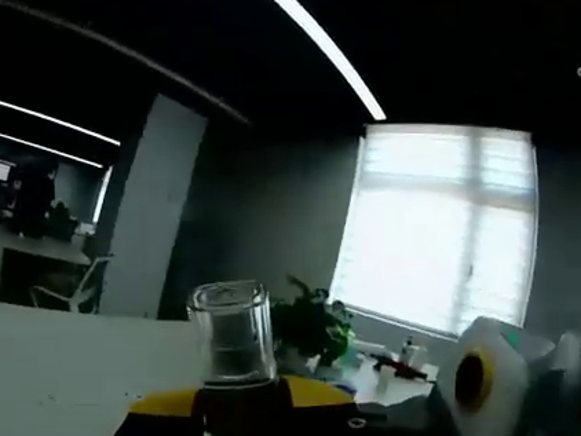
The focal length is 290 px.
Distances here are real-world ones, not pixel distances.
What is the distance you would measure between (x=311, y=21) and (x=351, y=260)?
200.3 centimetres

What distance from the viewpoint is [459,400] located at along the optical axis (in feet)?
0.313

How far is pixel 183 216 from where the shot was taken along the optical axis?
4.056 m

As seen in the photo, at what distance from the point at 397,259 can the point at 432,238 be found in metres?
0.368

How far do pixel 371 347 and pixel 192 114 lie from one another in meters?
3.014

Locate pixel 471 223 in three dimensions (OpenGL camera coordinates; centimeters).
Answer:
(152.4, -0.7, -209.5)

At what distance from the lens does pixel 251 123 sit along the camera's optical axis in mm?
3408

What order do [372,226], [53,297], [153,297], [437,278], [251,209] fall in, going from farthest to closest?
[251,209]
[153,297]
[372,226]
[437,278]
[53,297]

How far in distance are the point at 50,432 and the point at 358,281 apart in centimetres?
251.8

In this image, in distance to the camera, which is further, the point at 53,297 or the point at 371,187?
the point at 371,187

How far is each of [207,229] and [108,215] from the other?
1344 millimetres

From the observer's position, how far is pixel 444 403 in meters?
0.106

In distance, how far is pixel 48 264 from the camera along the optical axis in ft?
6.103

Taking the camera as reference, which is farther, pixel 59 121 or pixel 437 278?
pixel 59 121

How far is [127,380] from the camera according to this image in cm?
58.2

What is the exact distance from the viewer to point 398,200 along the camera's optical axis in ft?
8.337

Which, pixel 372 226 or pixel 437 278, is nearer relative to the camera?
pixel 437 278

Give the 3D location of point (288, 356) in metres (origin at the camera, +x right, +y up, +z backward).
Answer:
(0.005, -0.504, -0.980)

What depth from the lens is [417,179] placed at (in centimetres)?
247.5

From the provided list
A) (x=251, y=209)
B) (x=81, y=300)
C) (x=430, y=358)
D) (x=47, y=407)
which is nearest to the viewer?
(x=47, y=407)

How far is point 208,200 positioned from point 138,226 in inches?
49.36

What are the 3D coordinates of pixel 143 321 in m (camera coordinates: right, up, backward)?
(-0.631, -0.448, -1.096)

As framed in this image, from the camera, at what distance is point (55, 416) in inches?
12.52
